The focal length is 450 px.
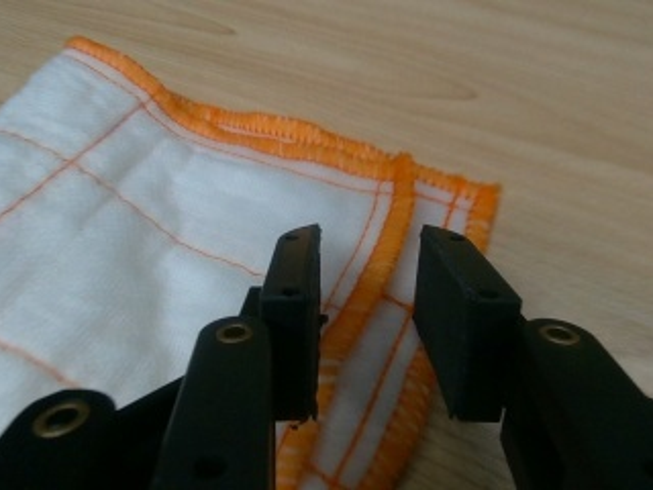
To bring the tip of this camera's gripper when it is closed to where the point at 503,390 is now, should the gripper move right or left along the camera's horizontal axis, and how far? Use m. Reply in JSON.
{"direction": "right", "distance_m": 0.022}

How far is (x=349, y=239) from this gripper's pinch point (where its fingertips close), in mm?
16

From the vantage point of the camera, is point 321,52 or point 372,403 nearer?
point 372,403

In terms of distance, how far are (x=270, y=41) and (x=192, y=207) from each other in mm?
81

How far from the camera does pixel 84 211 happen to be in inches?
4.99

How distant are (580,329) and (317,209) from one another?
0.078 metres

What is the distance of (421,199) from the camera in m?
0.133

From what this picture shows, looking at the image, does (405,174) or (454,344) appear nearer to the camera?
(454,344)

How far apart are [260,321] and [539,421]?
44mm

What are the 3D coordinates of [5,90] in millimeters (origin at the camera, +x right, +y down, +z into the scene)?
(-127, -61, 174)

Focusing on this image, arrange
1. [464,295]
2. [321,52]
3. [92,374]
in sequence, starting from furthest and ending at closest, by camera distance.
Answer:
[321,52] → [92,374] → [464,295]

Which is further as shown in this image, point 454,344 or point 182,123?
point 182,123

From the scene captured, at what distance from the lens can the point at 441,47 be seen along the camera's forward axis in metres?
0.164

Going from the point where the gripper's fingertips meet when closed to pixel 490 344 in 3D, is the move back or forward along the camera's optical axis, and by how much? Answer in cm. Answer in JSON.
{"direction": "back", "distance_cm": 3.9}

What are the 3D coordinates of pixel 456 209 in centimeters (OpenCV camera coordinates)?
(3.8, -1.0, 13.0)

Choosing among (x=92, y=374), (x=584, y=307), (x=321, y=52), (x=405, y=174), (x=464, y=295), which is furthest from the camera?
(x=321, y=52)

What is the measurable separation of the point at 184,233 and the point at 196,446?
89mm

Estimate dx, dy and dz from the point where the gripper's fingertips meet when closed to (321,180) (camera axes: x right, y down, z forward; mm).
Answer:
(-10, -26, 22)

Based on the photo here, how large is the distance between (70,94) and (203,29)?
0.066m

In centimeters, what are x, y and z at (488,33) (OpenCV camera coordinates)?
(6.1, -7.9, 16.6)

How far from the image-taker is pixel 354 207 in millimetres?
131

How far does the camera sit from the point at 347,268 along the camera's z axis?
12.3 cm

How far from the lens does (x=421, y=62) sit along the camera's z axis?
0.529ft

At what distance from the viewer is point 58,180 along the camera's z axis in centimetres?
12.8

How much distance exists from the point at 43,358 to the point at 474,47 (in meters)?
0.167

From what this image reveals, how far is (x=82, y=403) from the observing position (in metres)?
0.059

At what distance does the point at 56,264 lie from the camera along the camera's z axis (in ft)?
0.395
